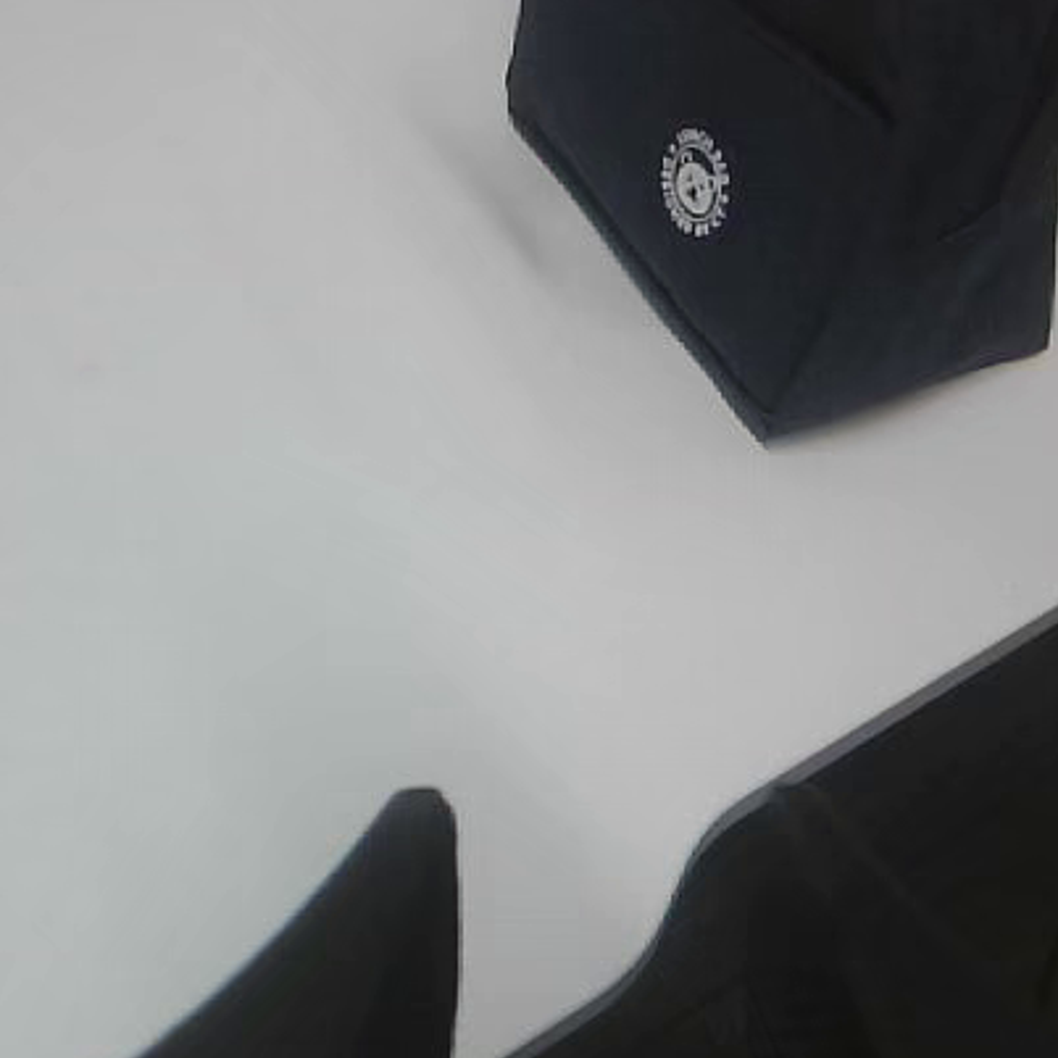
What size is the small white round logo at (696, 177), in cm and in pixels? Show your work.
Real span ≈ 3.5 cm
Edges: (696, 130), (696, 235)
Span in the image = 235 − 130 = 105 px
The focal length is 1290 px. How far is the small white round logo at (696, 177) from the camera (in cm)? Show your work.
Depth = focal length × real span / span in the image = 1290 × 3.5 / 105 = 43.0 cm
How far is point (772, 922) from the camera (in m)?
0.102
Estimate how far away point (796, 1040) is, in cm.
9.5
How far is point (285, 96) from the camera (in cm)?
57.3
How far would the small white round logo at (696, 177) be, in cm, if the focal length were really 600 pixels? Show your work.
Depth = focal length × real span / span in the image = 600 × 3.5 / 105 = 20.0 cm
